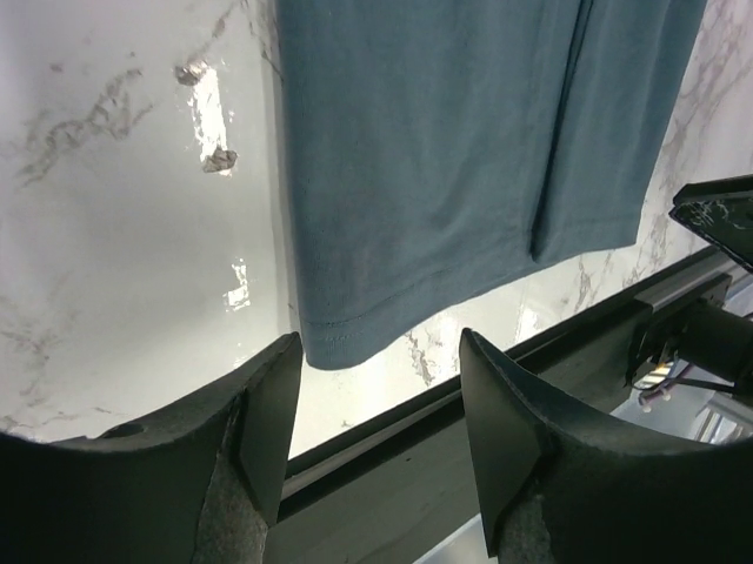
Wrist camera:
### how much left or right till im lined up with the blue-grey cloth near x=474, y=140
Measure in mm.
42 mm right

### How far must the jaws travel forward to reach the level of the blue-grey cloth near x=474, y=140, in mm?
95 mm

